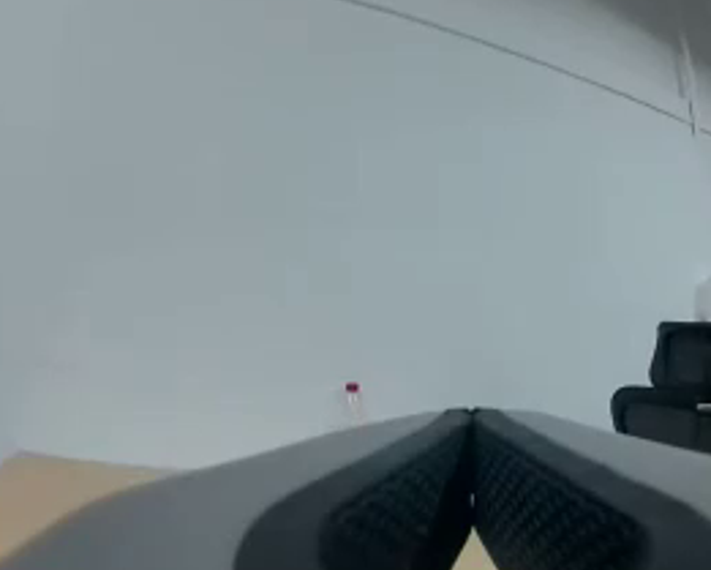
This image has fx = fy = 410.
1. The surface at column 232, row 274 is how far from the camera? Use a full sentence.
From the viewpoint of this photo, the surface at column 232, row 274 is 1.08 metres away.
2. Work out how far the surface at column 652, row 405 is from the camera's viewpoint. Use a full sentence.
The camera sees the surface at column 652, row 405 at a depth of 0.75 metres.
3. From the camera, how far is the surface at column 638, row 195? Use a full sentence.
The surface at column 638, row 195 is at a depth of 1.45 metres.
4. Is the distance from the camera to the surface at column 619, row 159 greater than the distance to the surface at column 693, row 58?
No
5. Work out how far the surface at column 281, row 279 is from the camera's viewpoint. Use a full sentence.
Along the camera's viewing axis, the surface at column 281, row 279 is 1.11 metres out.
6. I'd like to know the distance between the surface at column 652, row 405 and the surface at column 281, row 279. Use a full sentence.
The surface at column 281, row 279 lies at a distance from the surface at column 652, row 405 of about 0.95 metres.
